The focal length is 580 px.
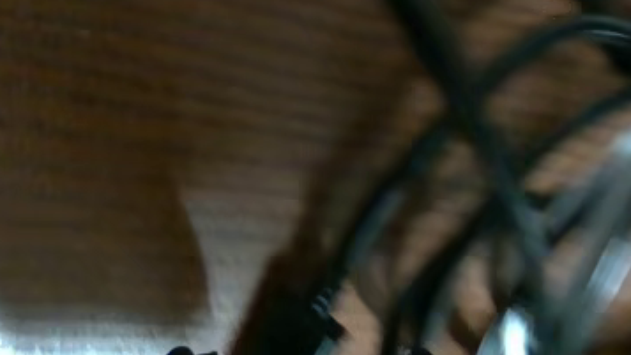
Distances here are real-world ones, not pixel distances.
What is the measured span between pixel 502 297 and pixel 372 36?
0.07m

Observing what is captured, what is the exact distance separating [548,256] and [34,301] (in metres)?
0.10

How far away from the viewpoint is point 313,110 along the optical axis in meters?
0.10

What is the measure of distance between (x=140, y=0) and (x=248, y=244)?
43 mm

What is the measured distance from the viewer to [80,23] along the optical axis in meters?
0.08

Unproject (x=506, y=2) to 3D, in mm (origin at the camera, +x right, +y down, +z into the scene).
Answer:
(33, -31, 101)

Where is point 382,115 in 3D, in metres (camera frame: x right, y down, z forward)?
(0.012, -0.011, 0.100)

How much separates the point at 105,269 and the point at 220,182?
0.076 ft

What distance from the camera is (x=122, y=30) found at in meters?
0.08

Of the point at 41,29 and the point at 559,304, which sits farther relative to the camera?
the point at 559,304

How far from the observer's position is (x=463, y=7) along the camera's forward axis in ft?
0.32

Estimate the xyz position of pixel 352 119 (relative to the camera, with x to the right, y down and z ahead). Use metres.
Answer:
(0.006, -0.010, 0.098)

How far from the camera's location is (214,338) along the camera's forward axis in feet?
0.34

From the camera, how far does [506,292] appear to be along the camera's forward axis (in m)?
0.12

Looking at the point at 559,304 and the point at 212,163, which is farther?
the point at 559,304

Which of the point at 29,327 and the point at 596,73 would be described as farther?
the point at 596,73

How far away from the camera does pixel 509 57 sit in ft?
0.34

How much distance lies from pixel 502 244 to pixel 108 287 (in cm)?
7.7

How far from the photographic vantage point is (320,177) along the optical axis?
100 millimetres

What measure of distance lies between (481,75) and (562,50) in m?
0.02

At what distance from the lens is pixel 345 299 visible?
11.1cm
